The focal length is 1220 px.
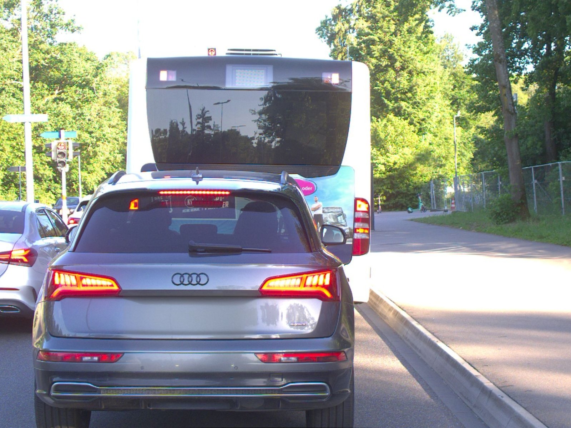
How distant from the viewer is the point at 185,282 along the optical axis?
21.6 ft

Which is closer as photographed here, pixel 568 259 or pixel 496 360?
pixel 496 360

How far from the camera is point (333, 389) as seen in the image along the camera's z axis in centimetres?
660

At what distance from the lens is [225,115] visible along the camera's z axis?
12.3m

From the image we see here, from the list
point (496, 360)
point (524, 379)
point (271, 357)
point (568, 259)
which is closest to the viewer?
point (271, 357)

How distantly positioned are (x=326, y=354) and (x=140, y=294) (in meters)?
1.06

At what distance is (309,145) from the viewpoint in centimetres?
1239

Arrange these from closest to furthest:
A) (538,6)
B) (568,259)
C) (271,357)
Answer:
(271,357) < (568,259) < (538,6)

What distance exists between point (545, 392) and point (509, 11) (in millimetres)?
41676

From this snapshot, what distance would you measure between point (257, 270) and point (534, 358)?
13.0 feet

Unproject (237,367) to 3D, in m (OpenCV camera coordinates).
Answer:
(-0.25, 0.81, 6.50)

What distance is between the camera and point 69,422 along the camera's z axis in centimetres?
705

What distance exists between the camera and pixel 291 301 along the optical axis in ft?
22.0

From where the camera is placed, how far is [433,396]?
915 cm

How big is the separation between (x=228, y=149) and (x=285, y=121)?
25.5 inches

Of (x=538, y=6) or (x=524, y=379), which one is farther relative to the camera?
(x=538, y=6)

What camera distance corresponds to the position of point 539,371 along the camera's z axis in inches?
362

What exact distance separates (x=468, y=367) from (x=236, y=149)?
3831 mm

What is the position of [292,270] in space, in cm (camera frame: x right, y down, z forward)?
(4, 31, 666)

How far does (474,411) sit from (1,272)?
555 centimetres

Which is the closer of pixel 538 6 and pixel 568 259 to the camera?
pixel 568 259

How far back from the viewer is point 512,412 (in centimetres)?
773

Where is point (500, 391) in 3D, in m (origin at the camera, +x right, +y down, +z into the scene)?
(1.48, 1.21, 8.45)
